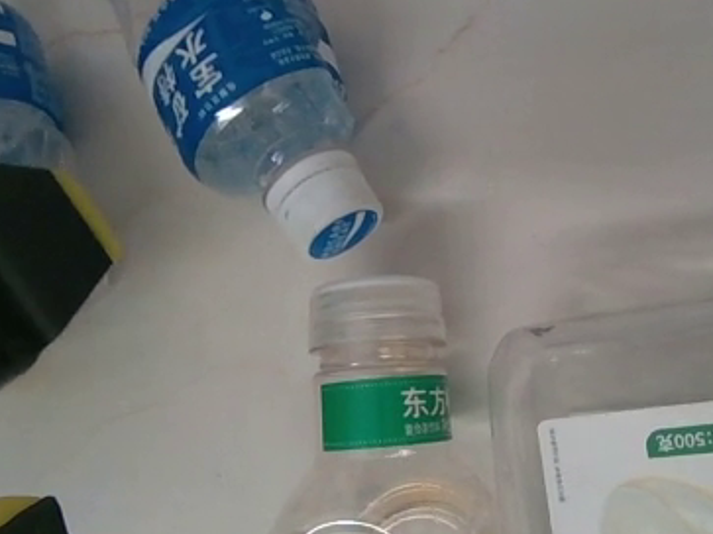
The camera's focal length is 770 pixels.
Q1. How far does the camera sit from the spot at pixel (643, 50)? Round it. Tell me briefly.
A1. About 24 centimetres from the camera.

Q2. How far away from the viewer does the white label at (674, 521) sit? Round it. Tell me briefly.
A2. Estimated at 17 centimetres.

Q3. depth of the spot at pixel (272, 230) relative to the spot at pixel (570, 489), how much more
Round it. Tell me briefly.
A3. 11 centimetres, approximately.

Q4. How far into the scene is the spot at pixel (34, 491), counting from the camera? Round it. Tell me briefly.
A4. About 31 centimetres.

Q5. Estimate the camera's range to the spot at pixel (323, 122). Round it. Tell me briefly.
A5. Close to 25 centimetres.

